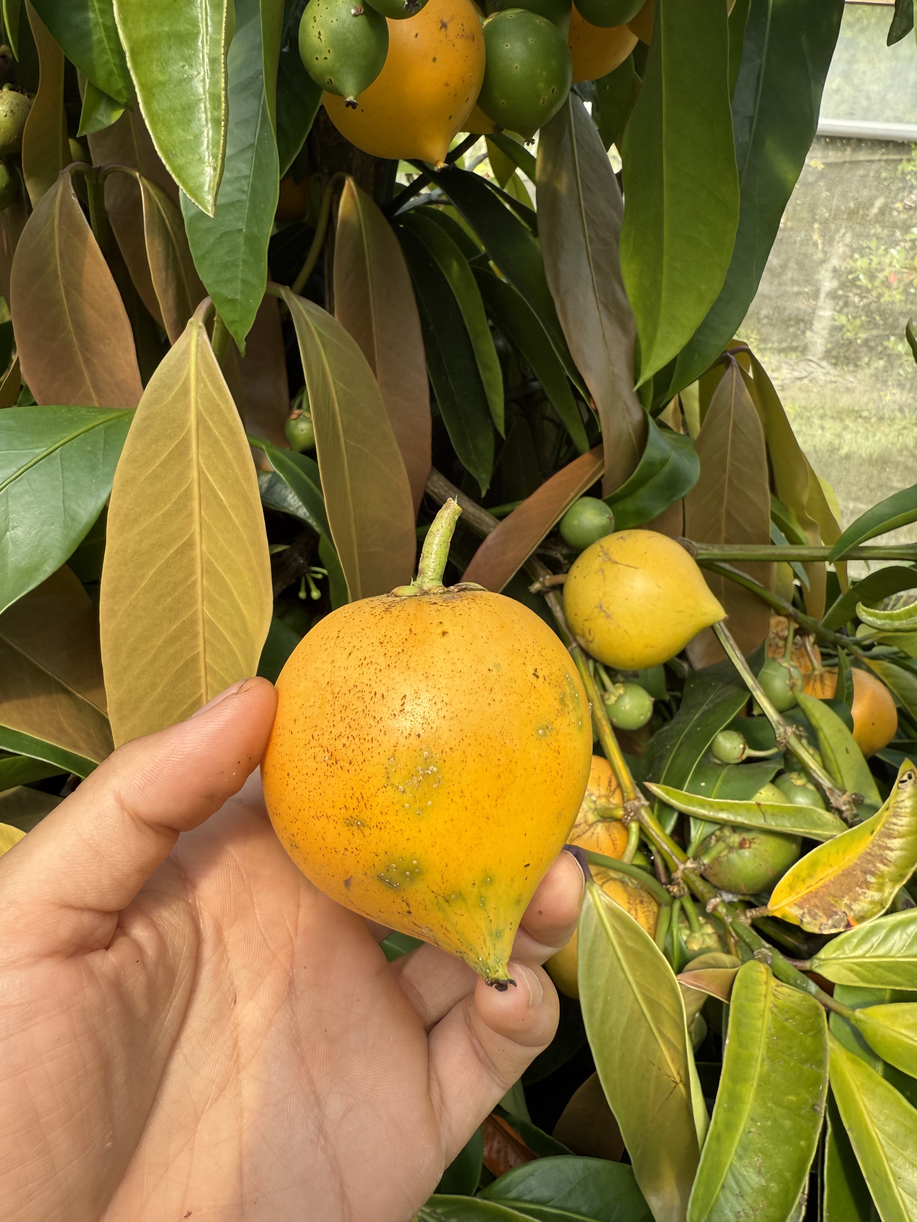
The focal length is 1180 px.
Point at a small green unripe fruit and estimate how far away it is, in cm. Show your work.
Pixel: (523, 71)
Opposite edges: (521, 10), (526, 137)
Span in the image = sqrt((526 - 521)^2 + (137 - 10)^2) = 127 px
Real span: about 3.5 cm
Depth = focal length * real span / span in the image = 1180 * 3.5 / 127 = 32.5 cm
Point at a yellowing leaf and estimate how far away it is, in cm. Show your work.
Pixel: (181, 549)
Opposite edges: (166, 725), (199, 311)
Span in the image = sqrt((199 - 166)^2 + (725 - 311)^2) = 415 px
Real span: about 10.8 cm
Depth = focal length * real span / span in the image = 1180 * 10.8 / 415 = 30.7 cm
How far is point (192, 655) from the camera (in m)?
0.305
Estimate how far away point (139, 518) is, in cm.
30.5
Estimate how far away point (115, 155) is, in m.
0.392
